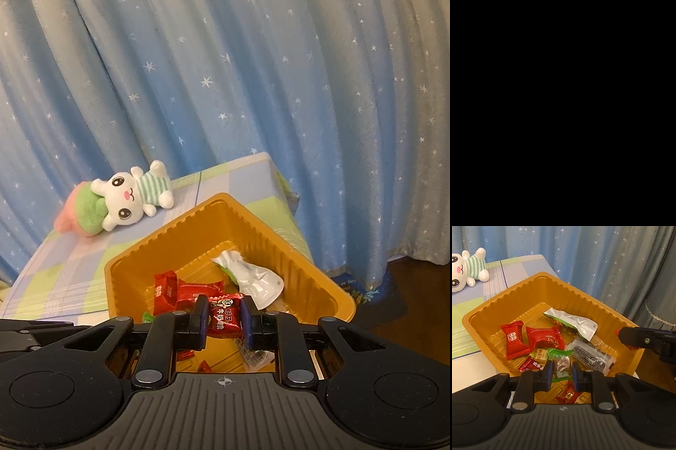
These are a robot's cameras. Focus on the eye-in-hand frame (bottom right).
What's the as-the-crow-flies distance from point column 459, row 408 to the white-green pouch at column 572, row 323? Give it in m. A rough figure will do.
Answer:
0.24 metres.
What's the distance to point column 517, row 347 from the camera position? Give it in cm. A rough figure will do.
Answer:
25 centimetres.
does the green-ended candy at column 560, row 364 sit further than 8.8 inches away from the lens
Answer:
No.
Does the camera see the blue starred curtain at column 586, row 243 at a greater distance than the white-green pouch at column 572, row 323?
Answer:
Yes.
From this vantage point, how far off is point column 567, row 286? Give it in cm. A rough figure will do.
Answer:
29 centimetres.
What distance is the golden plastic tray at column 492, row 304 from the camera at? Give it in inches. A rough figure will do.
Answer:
10 inches.
